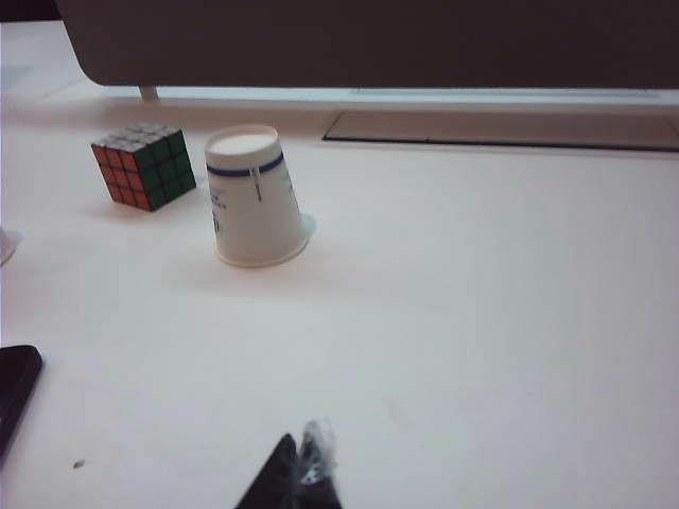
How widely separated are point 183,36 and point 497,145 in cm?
44.8

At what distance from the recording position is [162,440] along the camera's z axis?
246mm

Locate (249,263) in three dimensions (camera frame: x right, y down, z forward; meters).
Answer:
(-0.072, 0.008, 0.362)

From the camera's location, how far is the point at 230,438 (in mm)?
244

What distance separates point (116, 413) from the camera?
0.26m

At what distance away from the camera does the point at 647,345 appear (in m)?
0.27

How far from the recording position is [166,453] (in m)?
0.24

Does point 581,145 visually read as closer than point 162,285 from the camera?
No

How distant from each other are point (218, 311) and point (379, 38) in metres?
0.43

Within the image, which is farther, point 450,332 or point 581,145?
point 581,145

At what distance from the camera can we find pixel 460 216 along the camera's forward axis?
1.316 feet

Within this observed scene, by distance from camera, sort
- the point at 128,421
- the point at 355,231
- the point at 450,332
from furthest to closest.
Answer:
the point at 355,231, the point at 450,332, the point at 128,421

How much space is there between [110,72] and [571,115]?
64.2 centimetres

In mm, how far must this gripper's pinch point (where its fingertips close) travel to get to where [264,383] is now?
183

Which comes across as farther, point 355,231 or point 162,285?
point 355,231

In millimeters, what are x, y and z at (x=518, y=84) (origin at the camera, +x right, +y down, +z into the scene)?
(210, -205, 589)

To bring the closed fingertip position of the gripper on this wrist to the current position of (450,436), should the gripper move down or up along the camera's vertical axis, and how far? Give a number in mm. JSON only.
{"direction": "down", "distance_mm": 52}

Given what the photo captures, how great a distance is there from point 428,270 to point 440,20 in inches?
14.38

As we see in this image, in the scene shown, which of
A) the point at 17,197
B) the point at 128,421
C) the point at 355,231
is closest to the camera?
the point at 128,421

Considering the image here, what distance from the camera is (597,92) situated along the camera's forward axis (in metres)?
0.60

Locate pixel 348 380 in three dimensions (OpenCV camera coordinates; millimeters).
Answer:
(2, 71, 269)

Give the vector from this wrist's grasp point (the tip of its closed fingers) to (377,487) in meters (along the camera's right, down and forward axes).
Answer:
(0.023, 0.068, 0.122)

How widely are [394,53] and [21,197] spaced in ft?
1.47

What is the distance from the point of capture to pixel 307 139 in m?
0.56

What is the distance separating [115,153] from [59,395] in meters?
0.23

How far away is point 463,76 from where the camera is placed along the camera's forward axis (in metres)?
0.60

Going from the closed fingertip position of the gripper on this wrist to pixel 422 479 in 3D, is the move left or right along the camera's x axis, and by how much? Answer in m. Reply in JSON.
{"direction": "right", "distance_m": 0.044}
